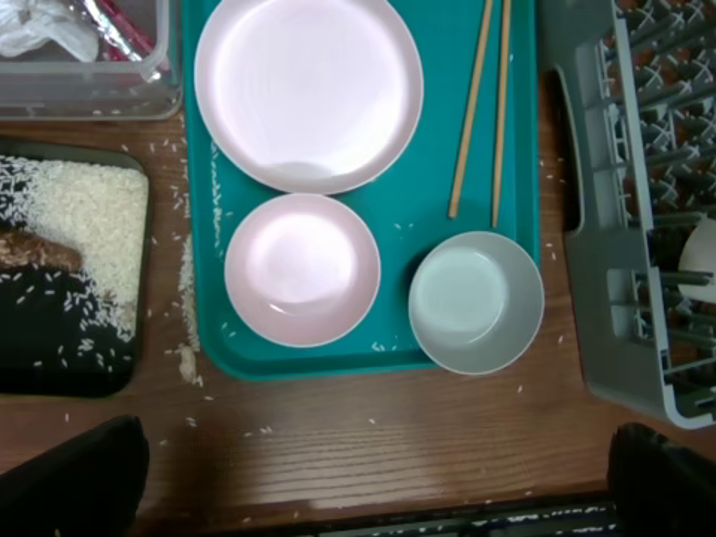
Measured sideways from the fingers, the position of the plate @ (308, 72) is 6.2 cm left.
The gripper's remaining advance to be level with the plate @ (308, 72) is 37.1 cm.
To point right at the plate @ (308, 72), the image-frame shift for the gripper is up.
